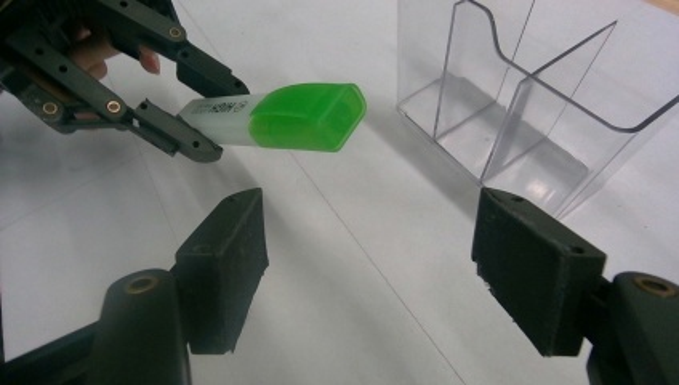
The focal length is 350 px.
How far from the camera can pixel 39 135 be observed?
0.919 ft

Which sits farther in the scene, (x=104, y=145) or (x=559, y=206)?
(x=104, y=145)

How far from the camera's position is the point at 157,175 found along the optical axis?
0.246 m

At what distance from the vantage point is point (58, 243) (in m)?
0.227

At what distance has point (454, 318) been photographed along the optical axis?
173 millimetres

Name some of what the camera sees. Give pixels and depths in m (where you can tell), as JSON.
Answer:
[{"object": "clear plastic divided holder", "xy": [519, 97]}, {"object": "glossy bright green cap", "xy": [306, 117], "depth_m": 0.113}]

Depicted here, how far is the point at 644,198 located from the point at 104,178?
1.136 feet

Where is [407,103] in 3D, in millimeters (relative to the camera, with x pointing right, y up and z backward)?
(46, 60, -234)

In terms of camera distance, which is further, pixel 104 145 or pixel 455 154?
pixel 104 145

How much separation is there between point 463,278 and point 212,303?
14.8cm

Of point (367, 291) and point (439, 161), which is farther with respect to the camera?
point (439, 161)

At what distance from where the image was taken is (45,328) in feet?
0.651

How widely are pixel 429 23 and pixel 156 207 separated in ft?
0.657

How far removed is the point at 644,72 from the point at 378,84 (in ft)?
0.600

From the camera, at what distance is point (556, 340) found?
2.80 inches

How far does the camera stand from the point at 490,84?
0.510ft

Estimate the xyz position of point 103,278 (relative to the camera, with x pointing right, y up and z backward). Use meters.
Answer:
(-0.143, -0.052, -0.210)

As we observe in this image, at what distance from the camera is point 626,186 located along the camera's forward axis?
0.198 metres
